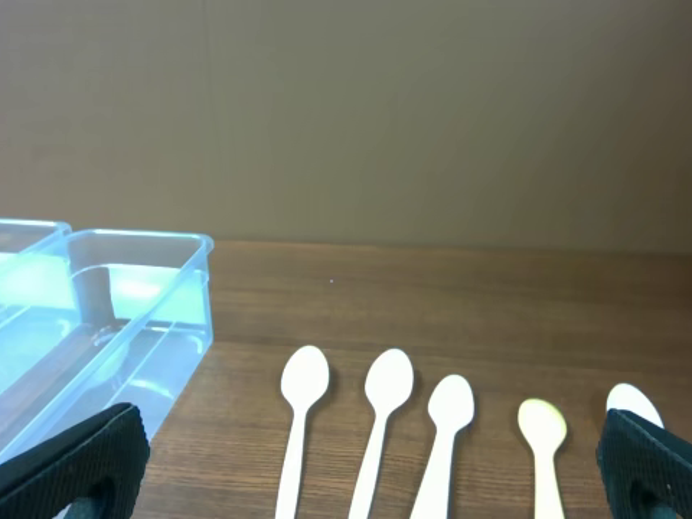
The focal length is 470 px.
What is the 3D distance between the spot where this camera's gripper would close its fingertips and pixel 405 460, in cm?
24.5

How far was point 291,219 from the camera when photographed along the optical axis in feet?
2.090

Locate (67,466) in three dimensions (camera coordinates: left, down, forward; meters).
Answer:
(0.042, 0.032, 0.073)

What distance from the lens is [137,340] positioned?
0.299m

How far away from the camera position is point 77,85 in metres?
0.579

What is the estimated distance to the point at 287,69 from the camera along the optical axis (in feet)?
1.800

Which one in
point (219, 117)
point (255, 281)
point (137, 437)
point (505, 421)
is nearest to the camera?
point (137, 437)

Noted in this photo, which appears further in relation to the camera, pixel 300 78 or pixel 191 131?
pixel 191 131

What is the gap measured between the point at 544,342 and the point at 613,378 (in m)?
0.067

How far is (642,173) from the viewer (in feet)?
1.856

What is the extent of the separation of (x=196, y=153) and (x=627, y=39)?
0.527 metres

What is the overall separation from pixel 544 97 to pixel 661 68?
0.433 ft

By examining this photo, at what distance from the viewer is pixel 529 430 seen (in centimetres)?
32.8

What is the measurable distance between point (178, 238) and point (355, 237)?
0.923ft

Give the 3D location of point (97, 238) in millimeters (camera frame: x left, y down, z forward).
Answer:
(213, -18, 414)

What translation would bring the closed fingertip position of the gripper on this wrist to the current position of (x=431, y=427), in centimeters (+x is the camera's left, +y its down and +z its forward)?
(-5.8, 8.9, 24.6)

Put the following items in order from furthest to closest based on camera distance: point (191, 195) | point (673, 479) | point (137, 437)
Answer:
1. point (191, 195)
2. point (137, 437)
3. point (673, 479)

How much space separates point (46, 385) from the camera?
0.385m

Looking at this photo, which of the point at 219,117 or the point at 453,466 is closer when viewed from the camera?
the point at 453,466

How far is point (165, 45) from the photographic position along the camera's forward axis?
54.8cm

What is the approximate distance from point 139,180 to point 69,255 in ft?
0.793

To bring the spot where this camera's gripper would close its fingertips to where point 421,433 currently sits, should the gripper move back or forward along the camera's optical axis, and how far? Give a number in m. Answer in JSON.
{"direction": "forward", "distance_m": 0.240}

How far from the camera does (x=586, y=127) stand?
0.547m

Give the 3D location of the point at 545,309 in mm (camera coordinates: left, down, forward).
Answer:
(-213, 53, 487)

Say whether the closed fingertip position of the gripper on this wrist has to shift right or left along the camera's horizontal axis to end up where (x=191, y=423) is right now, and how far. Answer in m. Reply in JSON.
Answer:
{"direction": "left", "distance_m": 0.118}

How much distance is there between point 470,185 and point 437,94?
0.122 metres

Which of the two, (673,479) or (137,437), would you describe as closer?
(673,479)
